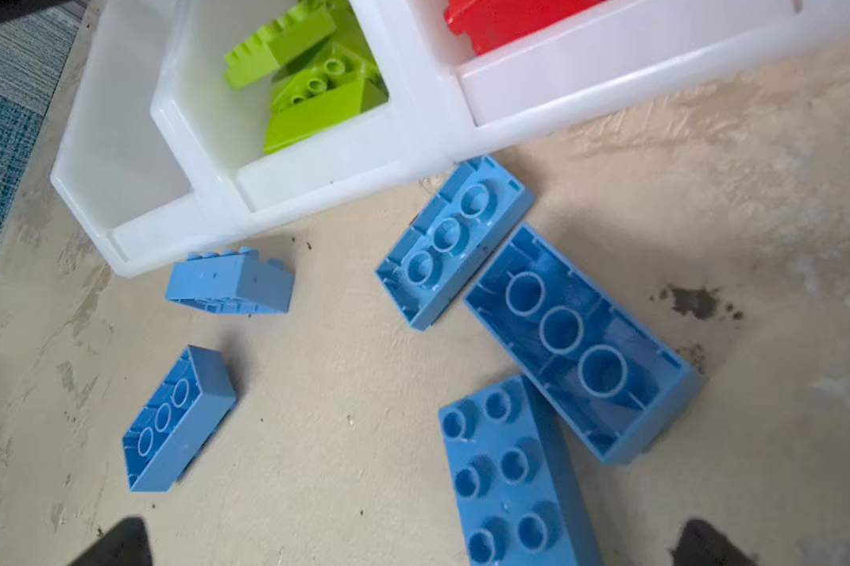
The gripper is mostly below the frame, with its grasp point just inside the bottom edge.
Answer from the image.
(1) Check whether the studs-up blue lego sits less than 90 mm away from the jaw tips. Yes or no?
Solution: yes
